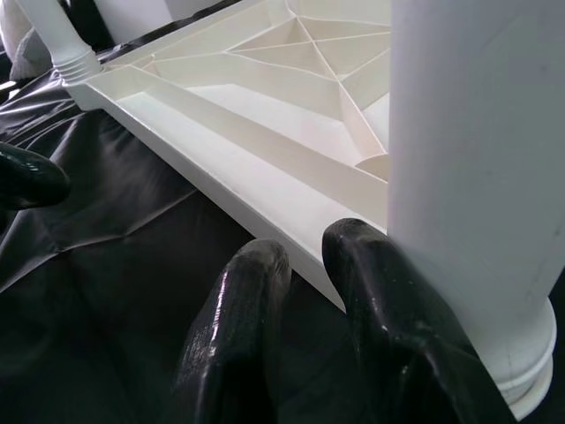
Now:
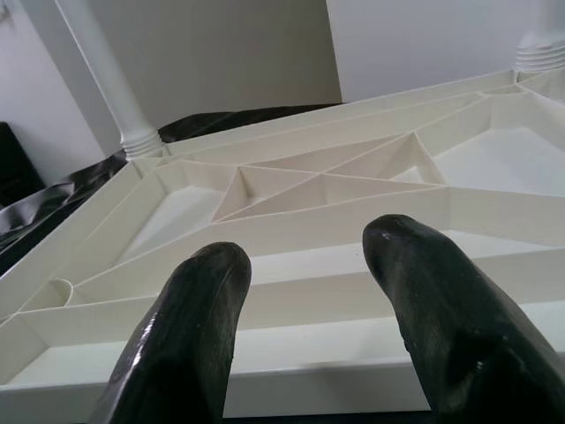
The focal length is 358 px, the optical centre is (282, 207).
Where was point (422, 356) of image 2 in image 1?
on the gripper
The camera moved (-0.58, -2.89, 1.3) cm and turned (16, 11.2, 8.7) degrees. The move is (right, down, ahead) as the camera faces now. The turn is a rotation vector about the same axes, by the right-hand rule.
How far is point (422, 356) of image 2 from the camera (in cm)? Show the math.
Same point in image 1: it moves with the camera, so can't triangulate
Depth ≈ 7.1 cm
